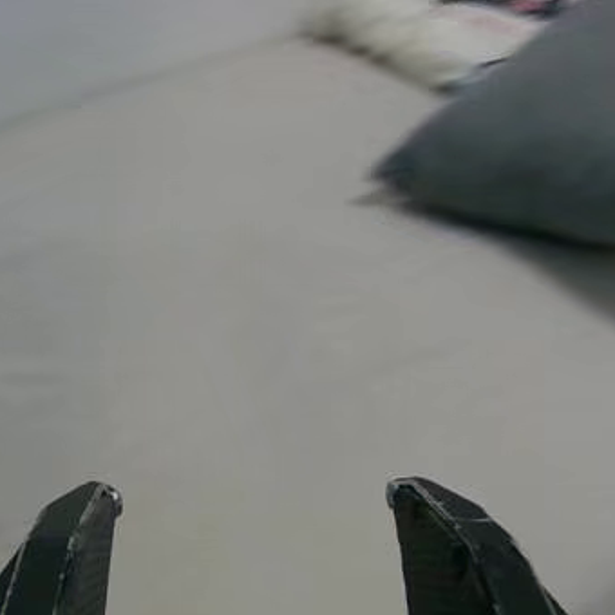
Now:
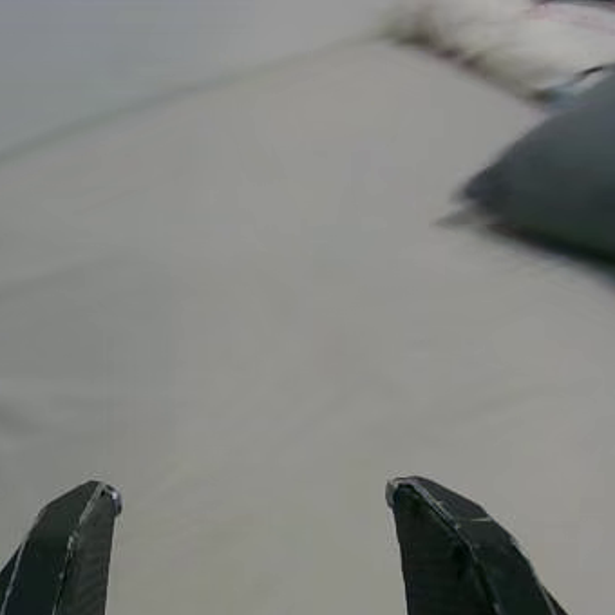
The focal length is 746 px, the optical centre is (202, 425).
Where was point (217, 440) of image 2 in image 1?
[158, 406]
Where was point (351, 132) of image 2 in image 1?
[272, 124]
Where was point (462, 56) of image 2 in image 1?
[372, 53]
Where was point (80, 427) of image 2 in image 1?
[27, 402]
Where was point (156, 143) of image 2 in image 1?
[86, 137]
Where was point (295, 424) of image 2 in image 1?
[230, 388]
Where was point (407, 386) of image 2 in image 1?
[331, 349]
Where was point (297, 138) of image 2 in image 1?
[221, 129]
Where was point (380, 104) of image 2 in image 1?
[298, 97]
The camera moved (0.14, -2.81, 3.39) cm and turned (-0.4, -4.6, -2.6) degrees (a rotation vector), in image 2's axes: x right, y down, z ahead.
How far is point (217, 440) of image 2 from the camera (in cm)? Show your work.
Match in image 1: (158, 406)
Lens distortion: small
With the camera's turn undone = (158, 406) rotated by (0.4, 4.6, 2.6) degrees = (219, 400)
Disparity in y = 400 - 440 = -40 px
Pixels from centre = 400 - 425 = -25 px
Depth = (focal length * move down - pixels from centre * move ahead) / disparity = (746 * (-2.81) - (-25) * 3.39) / (-40) = (-2096.26 - (-84.75)) / (-40) = -2011.51 / (-40) = 50.3 cm
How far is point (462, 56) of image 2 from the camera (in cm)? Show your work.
Match in image 1: (372, 53)
Lens distortion: small
With the camera's turn undone = (372, 53) rotated by (0.4, 4.6, 2.6) degrees = (454, 48)
Disparity in x = 454 - 462 = -8 px, too small to triangulate
Depth: about 88.3 cm
